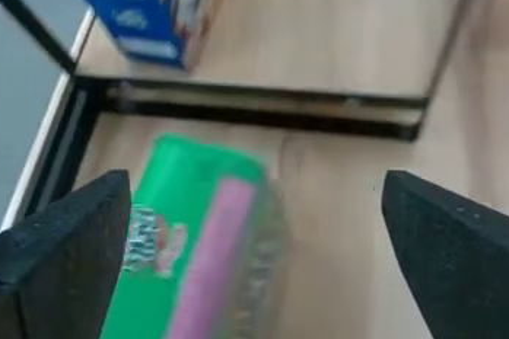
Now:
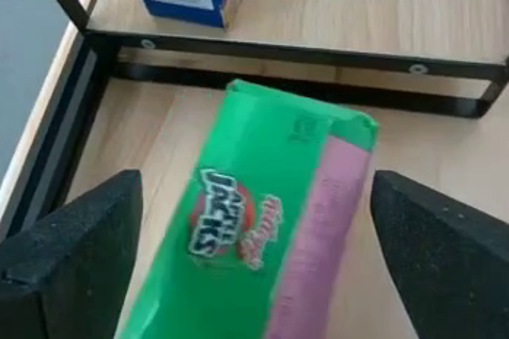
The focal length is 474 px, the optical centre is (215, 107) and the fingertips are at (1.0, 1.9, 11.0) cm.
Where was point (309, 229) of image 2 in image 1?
[206, 247]
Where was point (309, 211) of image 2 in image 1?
[206, 234]
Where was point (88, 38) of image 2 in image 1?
[78, 80]
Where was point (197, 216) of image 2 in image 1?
[129, 239]
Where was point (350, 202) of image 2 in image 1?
[238, 226]
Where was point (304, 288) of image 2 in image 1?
[200, 292]
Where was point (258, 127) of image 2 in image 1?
[172, 171]
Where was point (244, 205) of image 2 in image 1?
[160, 231]
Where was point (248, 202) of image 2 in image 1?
[163, 229]
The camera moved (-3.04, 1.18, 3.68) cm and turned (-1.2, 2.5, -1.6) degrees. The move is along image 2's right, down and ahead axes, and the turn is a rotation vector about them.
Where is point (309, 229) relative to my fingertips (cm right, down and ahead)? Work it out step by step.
Same point in image 1: (206, 247)
Lens distortion: small
With the camera's turn undone = (206, 247) rotated by (1.2, -2.5, 1.6) degrees = (182, 236)
Parallax in x = 182 - 309 = -127 px
Pixels from centre = 182 - 215 = -33 px
Depth = (focal length * move right - pixels from centre * move ahead) / parallax = (474 * (-3.04) - (-33) * 3.68) / (-127) = (-1440.96 - (-121.44)) / (-127) = -1319.52 / (-127) = 10.4 cm
Right of the camera = (x - centre x) * depth / focal length = (309 - 215) * 10.4 / 474 = 2.1 cm
Down from the camera = (y - centre y) * depth / focal length = (229 - 107) * 10.4 / 474 = 2.7 cm
From the fingertips = (right, down, depth) - fingertips = (2.1, 2.7, 10.4) - (1.0, 1.9, 11.0) = (1.1, 0.8, -0.6) cm
Would closing now pinch that exact spot? yes
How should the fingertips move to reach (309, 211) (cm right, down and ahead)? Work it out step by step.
Same point in image 1: (206, 234)
Lens distortion: small
With the camera's turn undone = (206, 234) rotated by (1.2, -2.5, 1.6) degrees = (182, 223)
Parallax in x = 182 - 309 = -127 px
Pixels from centre = 182 - 215 = -33 px
Depth = (focal length * move right - pixels from centre * move ahead) / parallax = (474 * (-3.04) - (-33) * 3.68) / (-127) = (-1440.96 - (-121.44)) / (-127) = -1319.52 / (-127) = 10.4 cm
Right of the camera = (x - centre x) * depth / focal length = (309 - 215) * 10.4 / 474 = 2.1 cm
Down from the camera = (y - centre y) * depth / focal length = (211 - 107) * 10.4 / 474 = 2.3 cm
From the fingertips = (right, down, depth) - fingertips = (2.1, 2.3, 10.4) - (1.0, 1.9, 11.0) = (1.1, 0.4, -0.6) cm
Would closing now pinch that exact spot? yes
